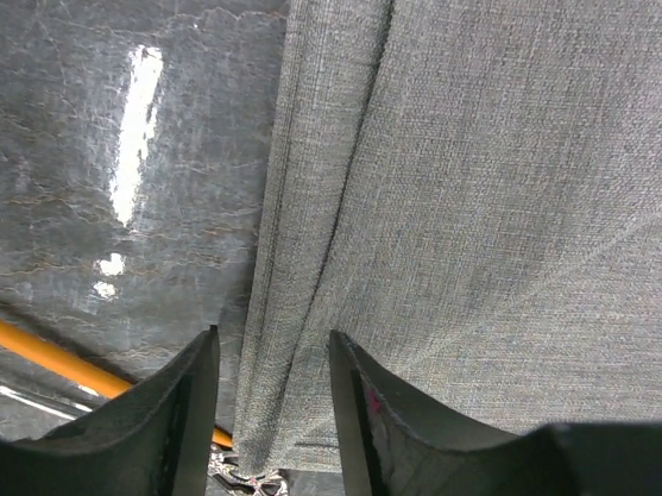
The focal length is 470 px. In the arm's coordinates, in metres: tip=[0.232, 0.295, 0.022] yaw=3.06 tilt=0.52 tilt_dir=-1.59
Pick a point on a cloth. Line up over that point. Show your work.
Cloth: at (462, 207)
Spot straight below the gripper: (273, 341)
Offset right in the picture ≈ 0.056 m
Offset up in the picture ≈ 0.043 m
Picture right, in the arm's axes = (cos(yaw), sin(yaw)) = (cos(3.06), sin(3.06)) = (-0.997, 0.082)
Picture up, in the arm's axes = (-sin(yaw), cos(yaw)) = (-0.082, -0.997)
Move = offset right × picture right + offset up × picture up = 0.056 × (-0.997, 0.082) + 0.043 × (-0.082, -0.997) = (-0.059, -0.038) m
Goal = tip + move = (0.232, 0.295) + (-0.059, -0.038) = (0.173, 0.257) m
Distance to move = √((-0.059)² + (-0.038)²) = 0.070 m
Lined up already (within 0.02 m)? 0.070 ≥ 0.02, so no
